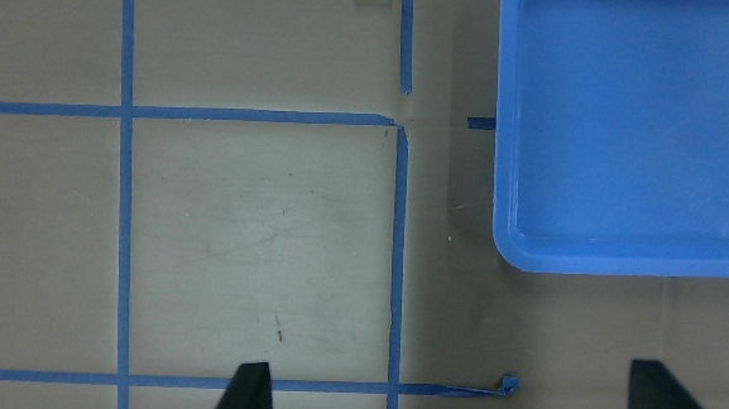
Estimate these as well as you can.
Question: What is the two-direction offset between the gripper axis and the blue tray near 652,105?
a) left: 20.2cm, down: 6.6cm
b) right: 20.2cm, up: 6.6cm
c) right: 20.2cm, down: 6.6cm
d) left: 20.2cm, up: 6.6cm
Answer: b

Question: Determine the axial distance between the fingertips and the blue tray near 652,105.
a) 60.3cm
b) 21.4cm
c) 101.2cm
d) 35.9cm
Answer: d

